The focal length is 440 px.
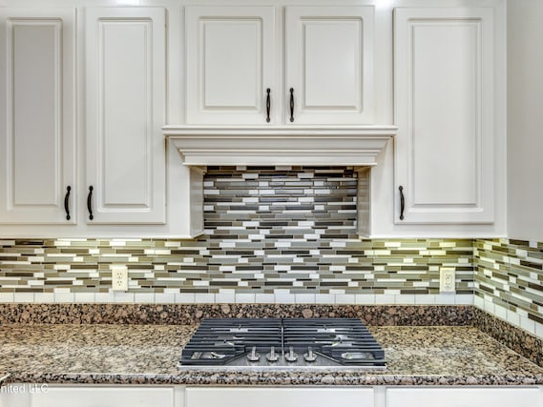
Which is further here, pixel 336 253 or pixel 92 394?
pixel 336 253

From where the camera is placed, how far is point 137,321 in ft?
6.73

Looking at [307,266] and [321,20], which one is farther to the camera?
[307,266]

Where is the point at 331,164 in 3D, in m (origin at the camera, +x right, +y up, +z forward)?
(0.24, 0.15, 1.72)

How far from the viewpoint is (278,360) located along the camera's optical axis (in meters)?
1.57

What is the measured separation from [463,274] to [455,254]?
105 millimetres

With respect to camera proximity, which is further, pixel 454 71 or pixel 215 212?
pixel 215 212

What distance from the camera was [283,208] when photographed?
2080 mm

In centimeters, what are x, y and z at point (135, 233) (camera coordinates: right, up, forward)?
(-55, -12, 177)

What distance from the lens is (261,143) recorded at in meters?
1.70

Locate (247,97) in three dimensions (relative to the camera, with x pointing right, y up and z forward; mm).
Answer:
(-95, 421, 1739)

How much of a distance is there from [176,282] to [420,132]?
128 cm

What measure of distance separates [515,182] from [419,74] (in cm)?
56

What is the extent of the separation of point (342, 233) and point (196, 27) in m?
1.11

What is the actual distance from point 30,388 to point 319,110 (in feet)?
4.75

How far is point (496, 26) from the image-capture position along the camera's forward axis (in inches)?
68.7

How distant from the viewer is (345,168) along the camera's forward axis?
207 cm

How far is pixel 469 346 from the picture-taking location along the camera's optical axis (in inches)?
69.7

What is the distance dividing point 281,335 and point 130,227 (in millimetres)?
744

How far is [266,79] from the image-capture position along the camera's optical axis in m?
1.74

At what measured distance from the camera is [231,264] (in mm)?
2081
